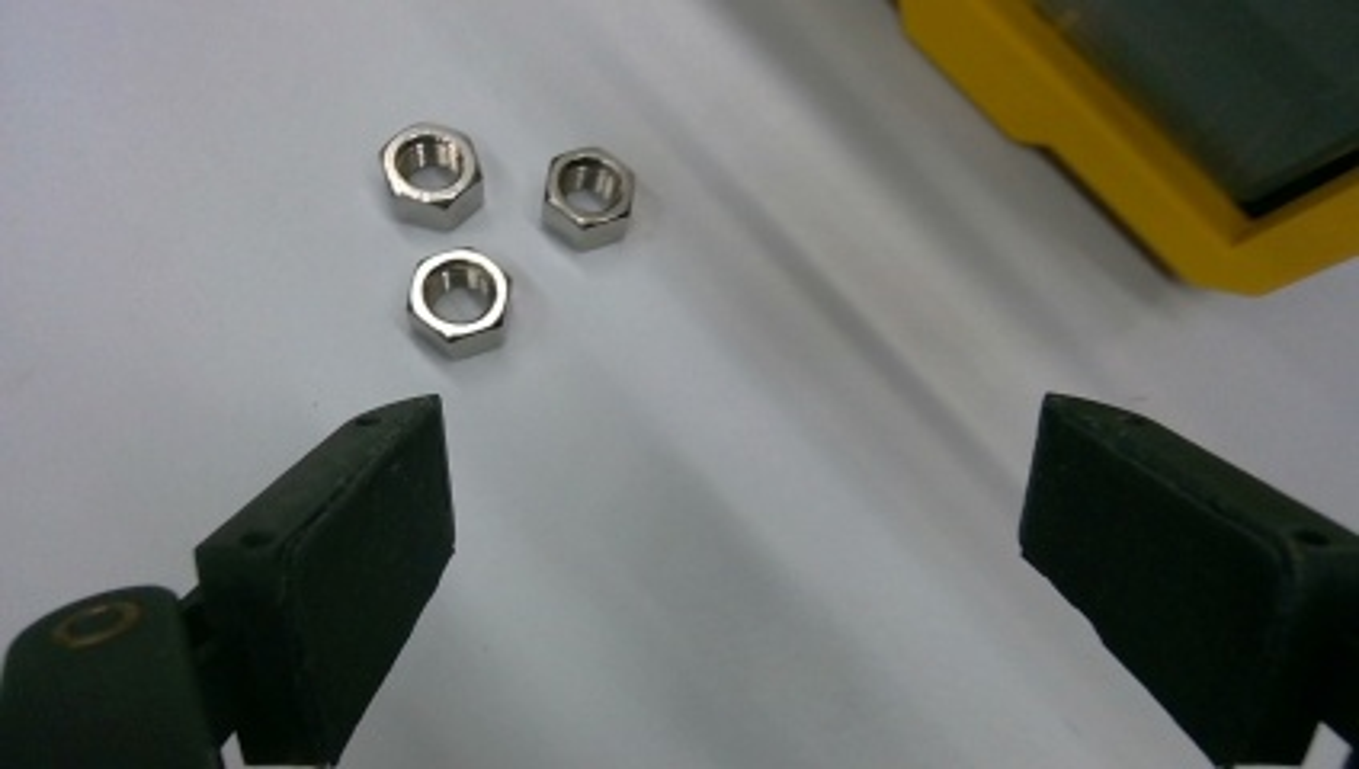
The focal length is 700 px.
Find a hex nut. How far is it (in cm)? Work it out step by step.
Location: (456, 270)
Edge pixels: (458, 251), (458, 357)
Apparent size = 357 - 251 = 106 px
Physical size ≈ 2.3 cm
Distance from the camera = focal length × physical size / apparent size = 700 × 2.3 / 106 = 15.2 cm
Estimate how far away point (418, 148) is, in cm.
16.3
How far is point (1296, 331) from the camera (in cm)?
21.8
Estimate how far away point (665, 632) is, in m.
0.148
